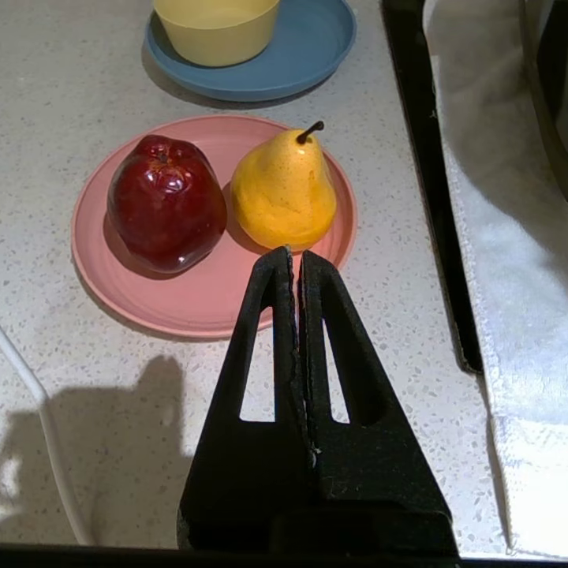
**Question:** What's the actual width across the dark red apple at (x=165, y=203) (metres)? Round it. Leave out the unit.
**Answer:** 0.07

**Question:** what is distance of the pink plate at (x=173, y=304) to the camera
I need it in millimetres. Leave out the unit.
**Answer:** 324

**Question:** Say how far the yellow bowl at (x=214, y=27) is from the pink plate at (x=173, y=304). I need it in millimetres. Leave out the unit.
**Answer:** 255

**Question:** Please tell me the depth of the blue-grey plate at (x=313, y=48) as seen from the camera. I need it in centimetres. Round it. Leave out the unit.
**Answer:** 48

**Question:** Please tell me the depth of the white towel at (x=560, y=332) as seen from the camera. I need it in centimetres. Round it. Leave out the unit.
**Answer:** 31

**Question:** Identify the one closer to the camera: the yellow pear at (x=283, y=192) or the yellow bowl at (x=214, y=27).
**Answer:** yellow pear

